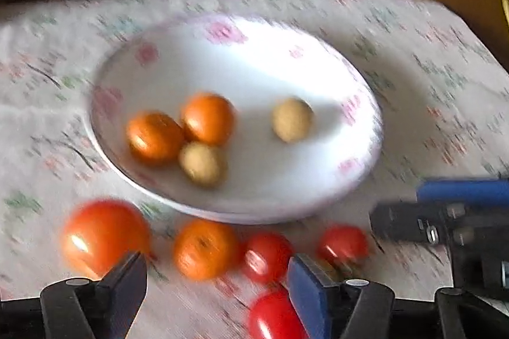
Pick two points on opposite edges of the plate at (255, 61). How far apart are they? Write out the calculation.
Actual size: about 17.6 cm
Opposite edges: (92, 89), (380, 148)
Size in the image = sqrt((380 - 92)^2 + (148 - 89)^2) = 294 px
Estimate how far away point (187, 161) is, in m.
0.24
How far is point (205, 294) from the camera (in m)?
0.21
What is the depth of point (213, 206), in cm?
22.5
